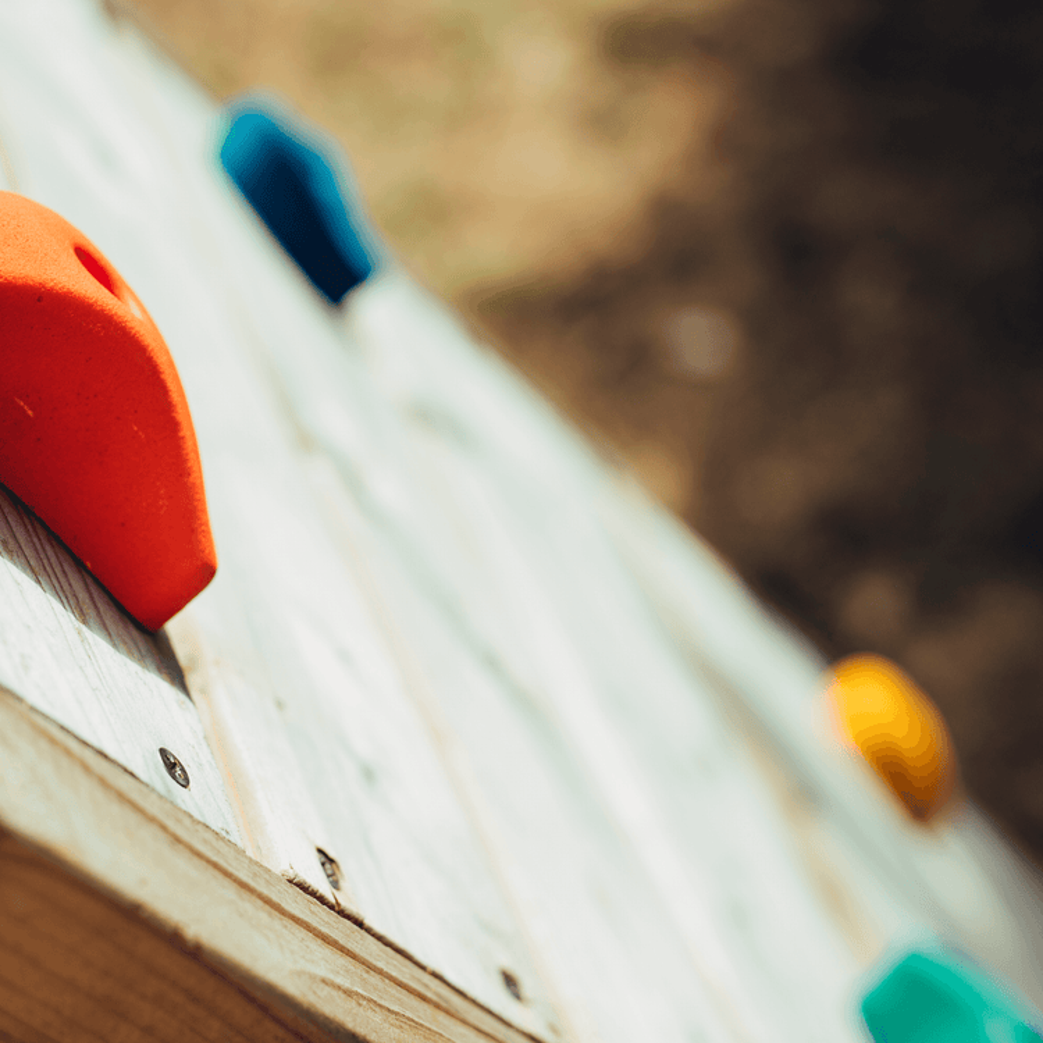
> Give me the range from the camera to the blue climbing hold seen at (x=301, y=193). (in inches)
26.6 inches.
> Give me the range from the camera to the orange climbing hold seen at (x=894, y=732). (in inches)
32.5 inches.
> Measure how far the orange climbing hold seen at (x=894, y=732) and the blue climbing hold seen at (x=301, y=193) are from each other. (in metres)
0.418 metres.
